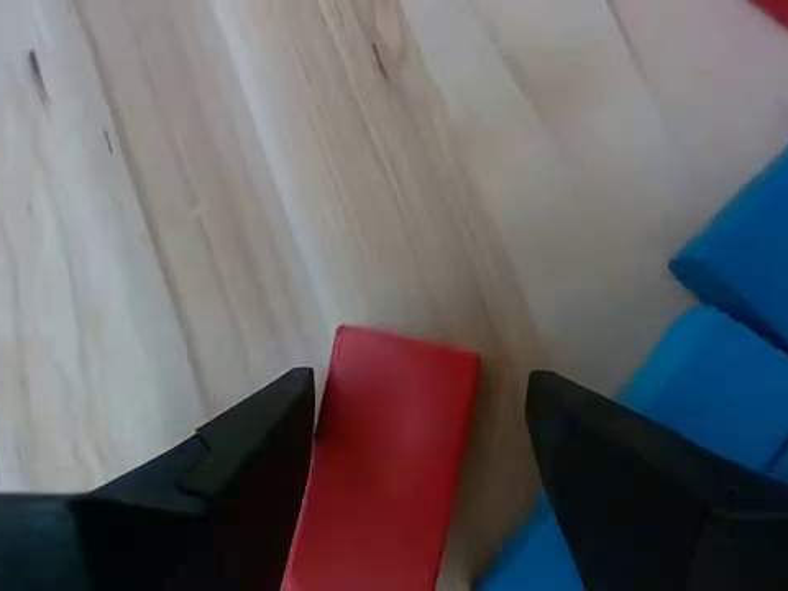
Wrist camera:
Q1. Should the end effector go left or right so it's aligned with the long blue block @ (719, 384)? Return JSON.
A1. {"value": "right"}

